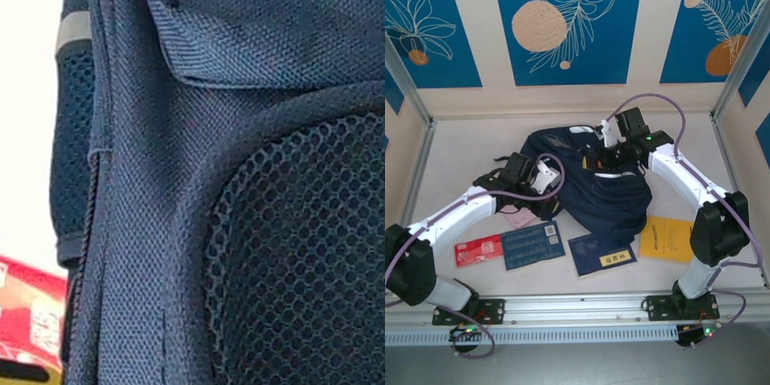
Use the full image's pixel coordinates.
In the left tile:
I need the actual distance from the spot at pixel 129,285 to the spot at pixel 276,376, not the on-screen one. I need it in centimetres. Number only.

3.2

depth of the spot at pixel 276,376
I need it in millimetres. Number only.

99

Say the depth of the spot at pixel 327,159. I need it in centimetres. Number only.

10.2

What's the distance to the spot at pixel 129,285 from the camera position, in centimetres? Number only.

11.4

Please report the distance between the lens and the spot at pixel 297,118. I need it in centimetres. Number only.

10.0

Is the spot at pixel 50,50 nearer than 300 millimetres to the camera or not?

no

